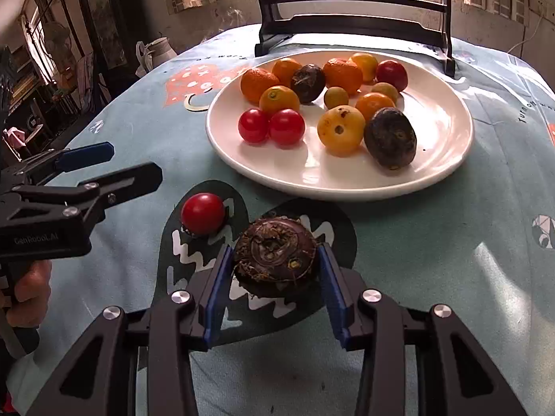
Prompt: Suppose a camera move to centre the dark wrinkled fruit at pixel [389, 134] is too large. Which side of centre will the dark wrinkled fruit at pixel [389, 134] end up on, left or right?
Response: left

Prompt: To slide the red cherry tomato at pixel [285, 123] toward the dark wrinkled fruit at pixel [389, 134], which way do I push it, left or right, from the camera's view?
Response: right

